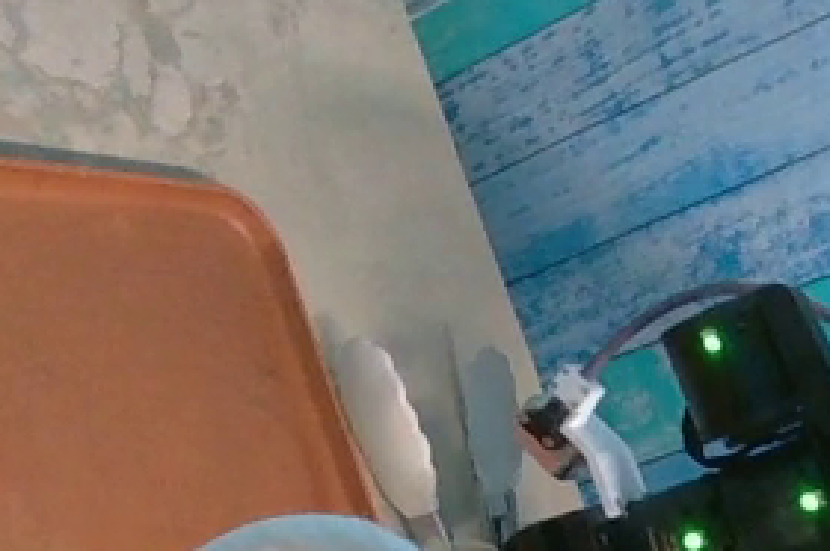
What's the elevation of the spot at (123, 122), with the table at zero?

It's 0 mm up.

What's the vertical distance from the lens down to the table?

It's 298 mm up.

